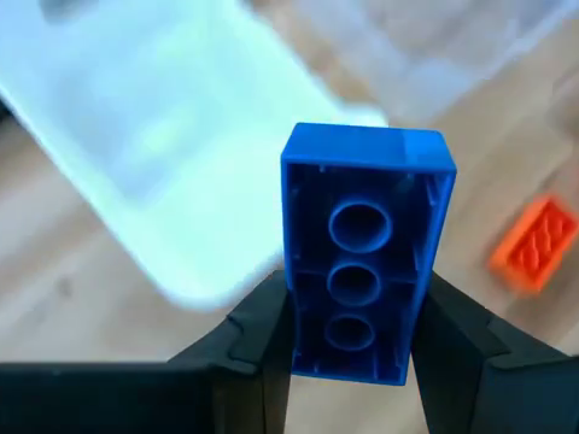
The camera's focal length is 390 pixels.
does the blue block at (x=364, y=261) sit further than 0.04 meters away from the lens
Yes
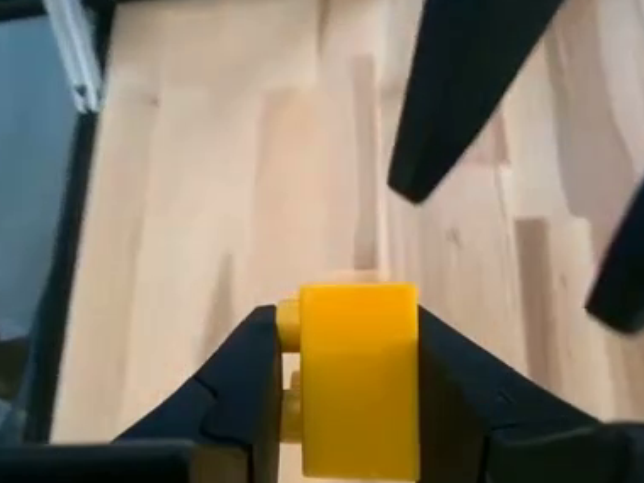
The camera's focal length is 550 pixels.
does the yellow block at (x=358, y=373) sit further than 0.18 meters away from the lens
No
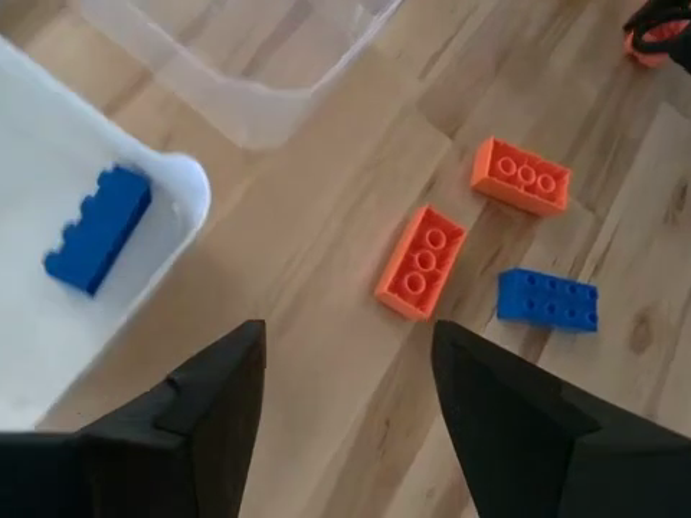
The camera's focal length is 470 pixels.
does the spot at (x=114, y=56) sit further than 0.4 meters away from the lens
No
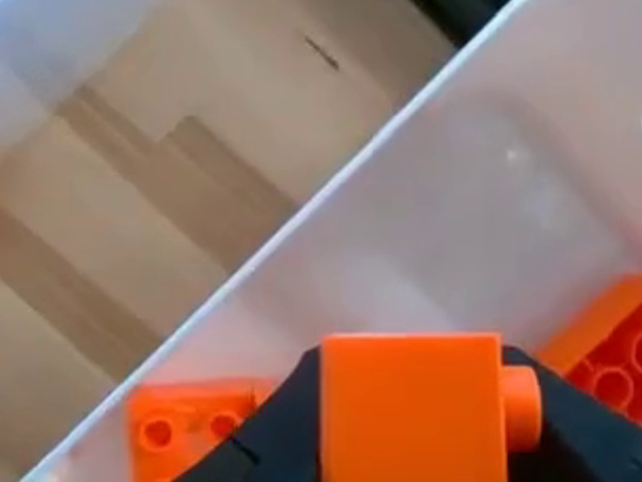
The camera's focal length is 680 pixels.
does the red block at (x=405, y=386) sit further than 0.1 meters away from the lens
No
